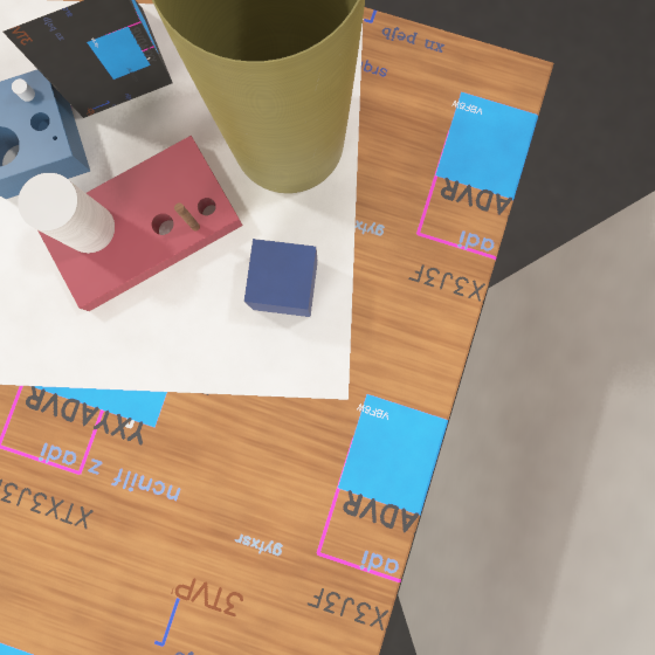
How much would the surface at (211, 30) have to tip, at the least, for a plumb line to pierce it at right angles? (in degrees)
88°

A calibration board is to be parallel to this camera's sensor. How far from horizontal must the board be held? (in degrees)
6°

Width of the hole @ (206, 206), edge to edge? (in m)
0.016m

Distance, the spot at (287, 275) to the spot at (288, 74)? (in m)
0.162m

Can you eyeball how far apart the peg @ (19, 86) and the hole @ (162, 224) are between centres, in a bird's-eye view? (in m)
0.156m

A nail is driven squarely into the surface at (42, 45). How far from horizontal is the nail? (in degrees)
0°

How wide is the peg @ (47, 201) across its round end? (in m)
0.043m

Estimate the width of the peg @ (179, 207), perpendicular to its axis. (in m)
0.007m

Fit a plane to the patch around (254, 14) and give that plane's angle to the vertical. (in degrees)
2°

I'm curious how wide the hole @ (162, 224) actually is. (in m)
0.019m

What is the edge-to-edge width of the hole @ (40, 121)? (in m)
0.016m

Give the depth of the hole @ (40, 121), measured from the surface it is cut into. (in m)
0.012m

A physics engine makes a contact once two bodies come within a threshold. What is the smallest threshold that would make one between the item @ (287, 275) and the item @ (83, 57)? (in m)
0.178m

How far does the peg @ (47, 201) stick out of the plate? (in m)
0.066m

